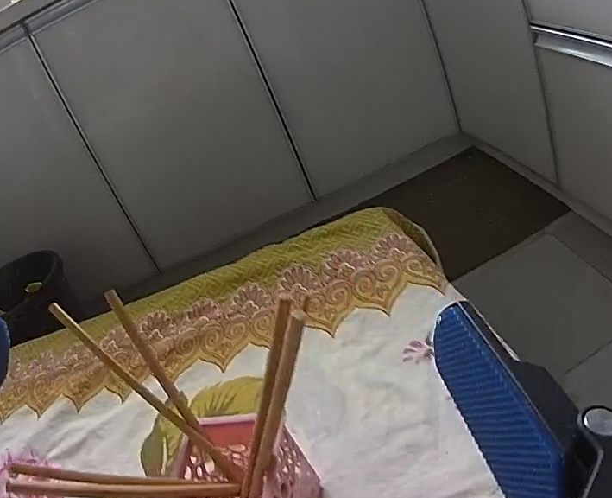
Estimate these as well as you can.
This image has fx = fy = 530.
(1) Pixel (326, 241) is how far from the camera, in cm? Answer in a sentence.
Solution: In this image, the depth of pixel (326, 241) is roughly 67.3 centimetres.
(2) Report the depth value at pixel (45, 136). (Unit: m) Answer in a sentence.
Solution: From where the picture was taken, pixel (45, 136) is about 1.000 metres away.
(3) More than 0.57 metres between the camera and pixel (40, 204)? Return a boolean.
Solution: true
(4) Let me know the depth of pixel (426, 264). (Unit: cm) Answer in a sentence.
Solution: The distance between the lens and pixel (426, 264) is 58.7 centimetres.
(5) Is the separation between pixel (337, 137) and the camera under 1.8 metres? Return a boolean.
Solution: true
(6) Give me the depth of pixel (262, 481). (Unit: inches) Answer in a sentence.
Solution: Pixel (262, 481) is at a depth of 12.8 inches.
